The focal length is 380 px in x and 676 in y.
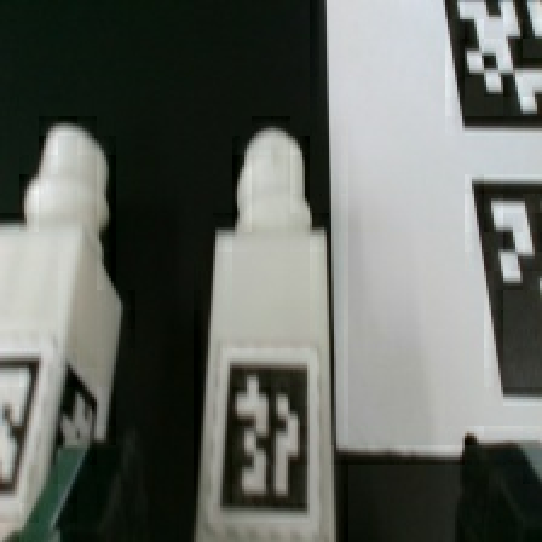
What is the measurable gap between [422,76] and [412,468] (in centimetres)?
9.4

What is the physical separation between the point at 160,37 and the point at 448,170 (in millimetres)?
128

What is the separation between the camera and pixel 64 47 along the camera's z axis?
0.176m

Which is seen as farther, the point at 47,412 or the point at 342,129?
the point at 342,129

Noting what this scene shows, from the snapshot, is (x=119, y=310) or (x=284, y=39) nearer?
(x=119, y=310)

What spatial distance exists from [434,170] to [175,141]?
0.103 metres

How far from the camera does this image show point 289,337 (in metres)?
0.097

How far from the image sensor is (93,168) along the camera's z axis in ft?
0.420

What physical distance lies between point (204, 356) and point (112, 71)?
3.60 inches

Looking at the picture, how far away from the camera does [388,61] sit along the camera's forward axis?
0.165 m

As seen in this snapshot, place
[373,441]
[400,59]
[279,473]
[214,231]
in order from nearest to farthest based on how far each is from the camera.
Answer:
[279,473], [373,441], [214,231], [400,59]

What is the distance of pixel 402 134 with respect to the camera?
0.154 metres

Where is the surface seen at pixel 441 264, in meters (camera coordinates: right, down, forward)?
(0.059, 0.000, 0.136)

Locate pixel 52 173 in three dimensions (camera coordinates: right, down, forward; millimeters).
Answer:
(-70, -16, 120)

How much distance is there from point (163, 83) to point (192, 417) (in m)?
0.087

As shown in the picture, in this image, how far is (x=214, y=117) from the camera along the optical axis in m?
0.160

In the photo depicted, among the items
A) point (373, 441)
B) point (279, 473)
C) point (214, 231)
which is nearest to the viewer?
point (279, 473)

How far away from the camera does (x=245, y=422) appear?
91 mm

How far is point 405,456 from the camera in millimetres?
118

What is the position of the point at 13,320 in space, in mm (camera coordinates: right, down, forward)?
(-69, 8, 100)

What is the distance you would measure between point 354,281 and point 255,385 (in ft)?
0.182

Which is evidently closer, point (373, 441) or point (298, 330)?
point (298, 330)

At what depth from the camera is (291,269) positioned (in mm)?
103
